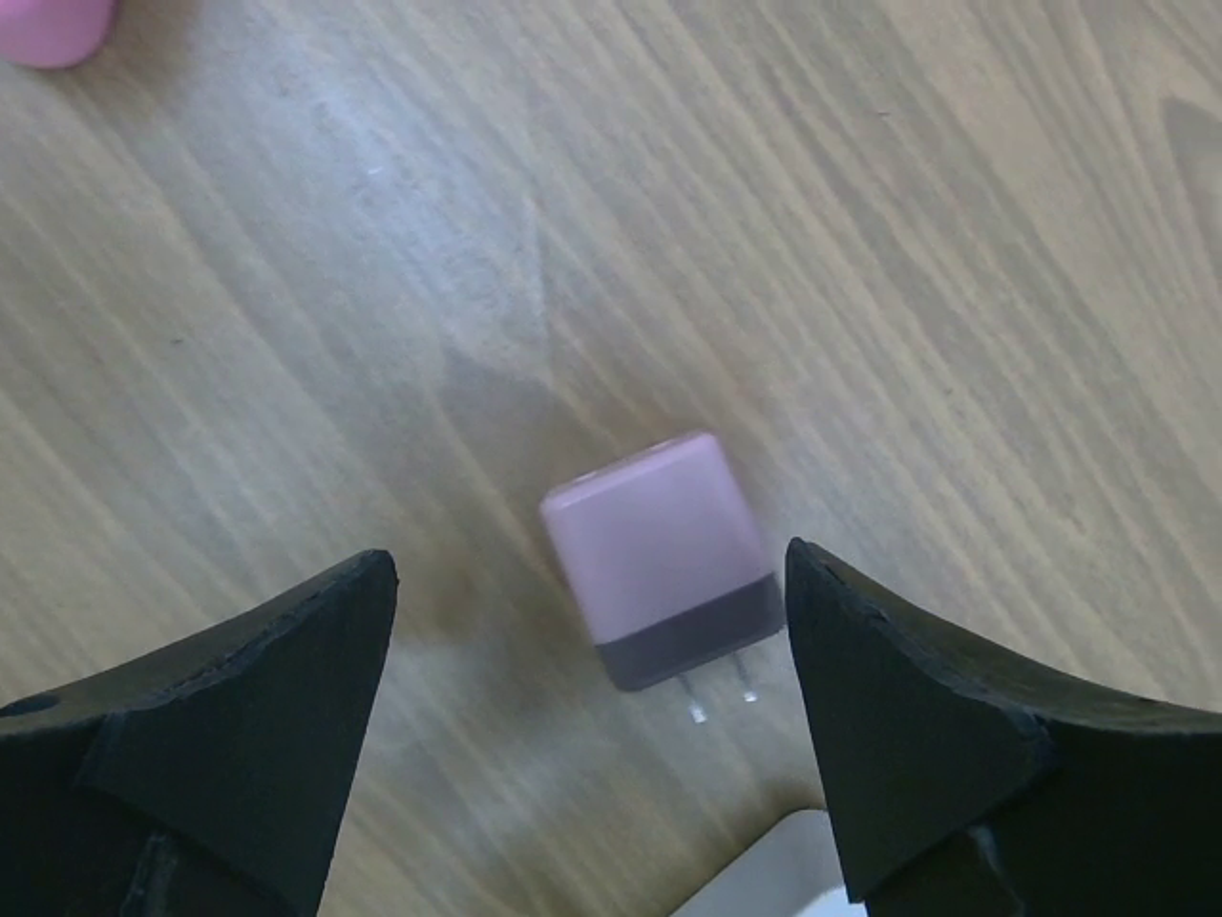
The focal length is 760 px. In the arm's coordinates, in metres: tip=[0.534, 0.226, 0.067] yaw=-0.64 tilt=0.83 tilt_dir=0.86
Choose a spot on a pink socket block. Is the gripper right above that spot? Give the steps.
Pink socket block: pixel (655, 533)
Spot straight below the gripper: (587, 556)
Gap right in the picture ≈ 0.014 m
Gap up in the picture ≈ 0.004 m
Picture right, in the arm's axes = (cos(yaw), sin(yaw)) = (cos(-0.64), sin(-0.64)) = (0.802, -0.597)
Picture up, in the arm's axes = (-sin(yaw), cos(yaw)) = (0.597, 0.802)
Move = gap right × picture right + gap up × picture up = 0.014 × (0.802, -0.597) + 0.004 × (0.597, 0.802) = (0.014, -0.005) m
Goal = tip + move = (0.534, 0.226) + (0.014, -0.005) = (0.548, 0.221) m
Length of the move = √(0.014² + (-0.005)²) = 0.015 m
Lined up (within 0.02 m)? 0.015 < 0.02, so yes
